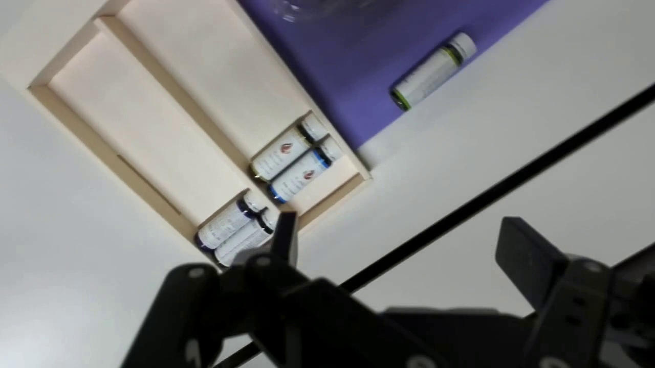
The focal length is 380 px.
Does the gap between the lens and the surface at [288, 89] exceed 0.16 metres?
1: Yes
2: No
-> 1
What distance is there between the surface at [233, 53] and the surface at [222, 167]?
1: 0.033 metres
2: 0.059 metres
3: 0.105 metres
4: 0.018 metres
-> 3
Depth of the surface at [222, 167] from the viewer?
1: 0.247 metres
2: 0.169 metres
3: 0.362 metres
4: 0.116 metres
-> 3
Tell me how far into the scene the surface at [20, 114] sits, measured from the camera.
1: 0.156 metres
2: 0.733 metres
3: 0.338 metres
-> 3
